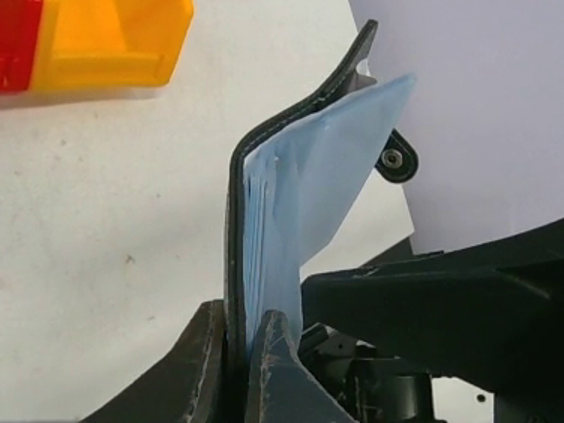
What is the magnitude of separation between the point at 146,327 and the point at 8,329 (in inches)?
4.30

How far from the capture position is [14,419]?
375 millimetres

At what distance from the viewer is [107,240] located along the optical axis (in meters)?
0.449

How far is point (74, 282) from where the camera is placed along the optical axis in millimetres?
424

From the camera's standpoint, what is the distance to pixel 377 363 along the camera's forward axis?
16.09 inches

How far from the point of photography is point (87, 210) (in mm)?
441

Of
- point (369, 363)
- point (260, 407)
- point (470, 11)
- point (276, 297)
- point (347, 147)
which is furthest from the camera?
point (470, 11)

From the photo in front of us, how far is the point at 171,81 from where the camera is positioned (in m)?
0.522

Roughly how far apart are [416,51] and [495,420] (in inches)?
24.68

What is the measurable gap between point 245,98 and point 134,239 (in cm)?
19.6

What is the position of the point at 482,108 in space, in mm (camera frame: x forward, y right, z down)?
(722, 239, -122)

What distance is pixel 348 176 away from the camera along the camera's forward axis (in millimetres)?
201

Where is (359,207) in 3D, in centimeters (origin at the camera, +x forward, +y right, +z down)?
(69.4, 9.0, -0.4)

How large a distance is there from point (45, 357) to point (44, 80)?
18.9 cm

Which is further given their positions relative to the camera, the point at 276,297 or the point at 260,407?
the point at 276,297

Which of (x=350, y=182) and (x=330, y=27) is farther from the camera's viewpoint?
(x=330, y=27)

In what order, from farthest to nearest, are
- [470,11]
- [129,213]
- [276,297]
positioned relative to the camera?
[470,11] > [129,213] > [276,297]

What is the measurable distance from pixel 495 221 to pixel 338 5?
0.328 metres

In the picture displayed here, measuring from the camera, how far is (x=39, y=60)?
0.382m

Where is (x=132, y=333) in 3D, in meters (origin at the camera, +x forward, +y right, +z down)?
(0.451, -0.116, 0.095)

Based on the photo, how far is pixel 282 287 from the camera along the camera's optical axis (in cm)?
14.6

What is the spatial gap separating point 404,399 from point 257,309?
0.307 meters
